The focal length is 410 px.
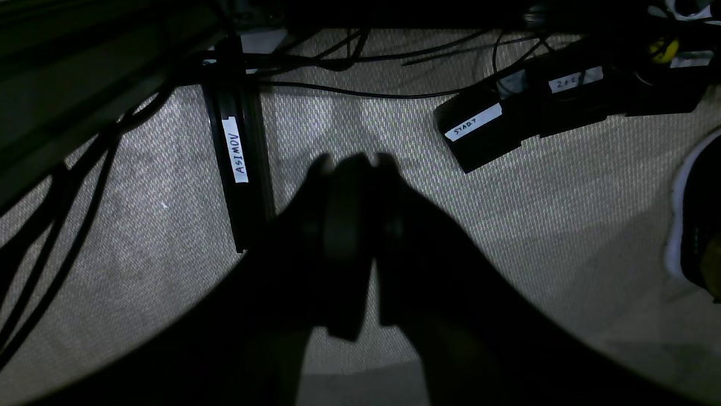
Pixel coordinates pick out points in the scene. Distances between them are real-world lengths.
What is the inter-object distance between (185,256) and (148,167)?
0.092 m

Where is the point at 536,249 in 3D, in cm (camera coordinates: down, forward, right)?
(4.5, 39.1, 17.4)

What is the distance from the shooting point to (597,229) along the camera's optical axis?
1.250ft

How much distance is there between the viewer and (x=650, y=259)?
399mm

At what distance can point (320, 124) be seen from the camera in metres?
0.333

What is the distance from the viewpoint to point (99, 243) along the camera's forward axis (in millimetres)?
380

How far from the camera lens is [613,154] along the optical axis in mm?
344

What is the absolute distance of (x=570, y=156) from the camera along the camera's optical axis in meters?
0.346

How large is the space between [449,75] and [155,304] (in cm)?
35.6

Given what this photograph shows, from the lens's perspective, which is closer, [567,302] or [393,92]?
[393,92]

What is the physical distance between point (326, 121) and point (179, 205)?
0.151m

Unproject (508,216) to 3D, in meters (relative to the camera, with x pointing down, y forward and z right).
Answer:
(0.012, 0.374, 0.139)

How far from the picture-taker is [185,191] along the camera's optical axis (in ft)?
1.179

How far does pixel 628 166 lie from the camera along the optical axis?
13.78 inches

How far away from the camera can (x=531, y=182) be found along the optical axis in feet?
1.175

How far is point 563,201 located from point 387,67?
0.204m

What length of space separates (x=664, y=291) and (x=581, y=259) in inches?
4.69

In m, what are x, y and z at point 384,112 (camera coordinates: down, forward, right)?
(-0.073, 0.329, 0.020)

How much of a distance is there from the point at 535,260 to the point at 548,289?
0.044 meters
